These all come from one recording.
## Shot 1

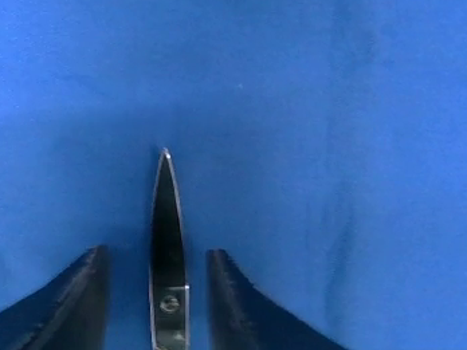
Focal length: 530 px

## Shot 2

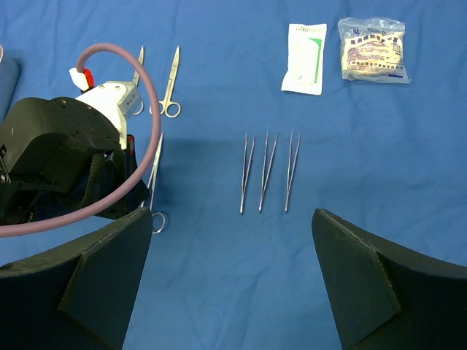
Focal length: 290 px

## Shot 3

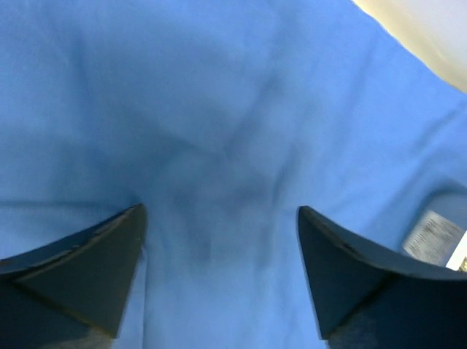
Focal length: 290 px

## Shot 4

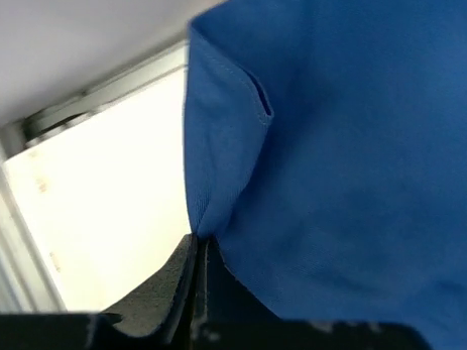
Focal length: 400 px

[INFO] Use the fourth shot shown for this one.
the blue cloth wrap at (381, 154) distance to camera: 21.1 cm
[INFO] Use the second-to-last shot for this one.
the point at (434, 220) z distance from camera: 22.5 cm
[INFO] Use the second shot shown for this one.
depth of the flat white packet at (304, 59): 45.0 cm
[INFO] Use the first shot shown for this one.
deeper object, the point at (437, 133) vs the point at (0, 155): the point at (437, 133)
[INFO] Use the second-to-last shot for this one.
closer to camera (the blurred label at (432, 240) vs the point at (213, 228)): the point at (213, 228)
